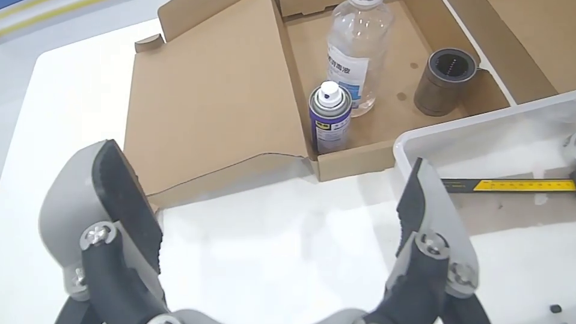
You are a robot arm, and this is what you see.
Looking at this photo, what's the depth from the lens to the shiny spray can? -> 11.4in
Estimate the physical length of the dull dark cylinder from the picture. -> 3.3in
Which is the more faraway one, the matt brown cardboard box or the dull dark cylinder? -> the matt brown cardboard box
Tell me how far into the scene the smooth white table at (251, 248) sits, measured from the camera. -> 13.2in
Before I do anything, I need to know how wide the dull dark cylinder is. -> 2.2in
